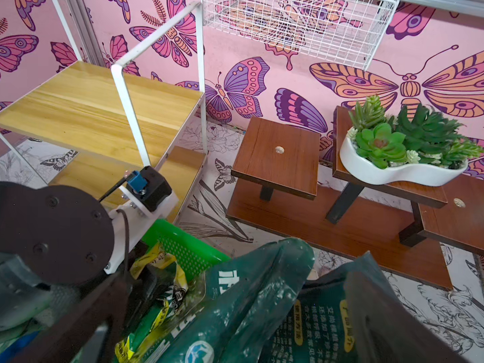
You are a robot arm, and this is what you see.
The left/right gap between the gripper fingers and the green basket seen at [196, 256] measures 7 cm left.
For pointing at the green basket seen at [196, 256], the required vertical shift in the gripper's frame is down.
